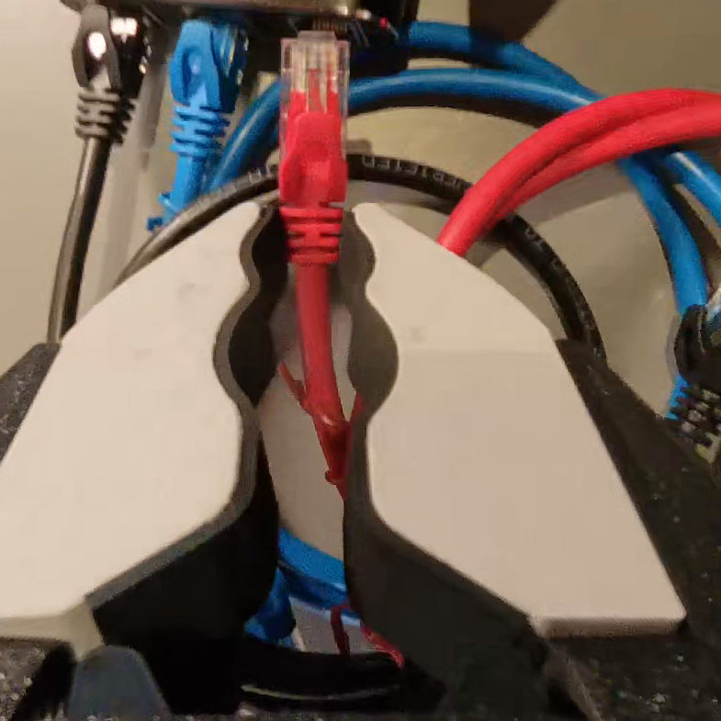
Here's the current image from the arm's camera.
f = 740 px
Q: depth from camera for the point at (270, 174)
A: about 14.9 cm
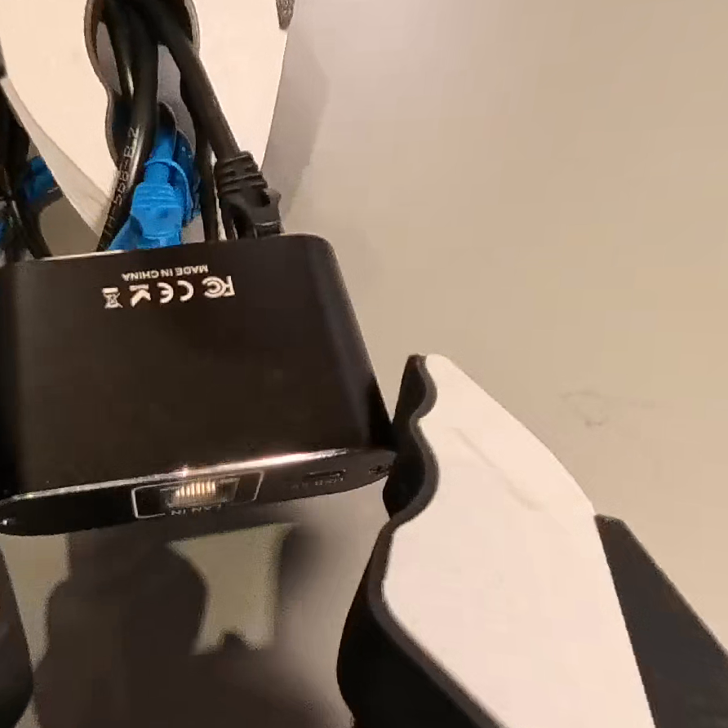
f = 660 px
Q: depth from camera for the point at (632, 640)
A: about 7.8 cm
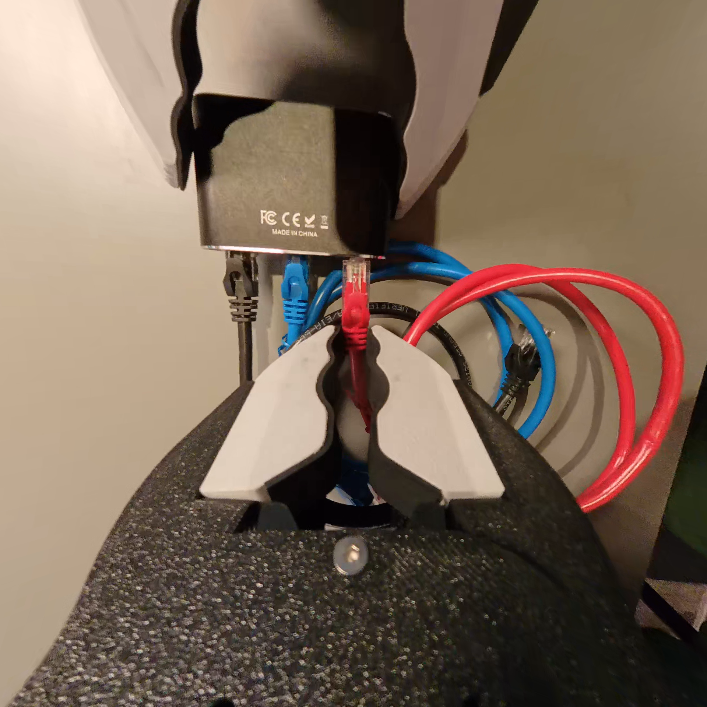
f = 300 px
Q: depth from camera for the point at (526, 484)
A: about 6.5 cm
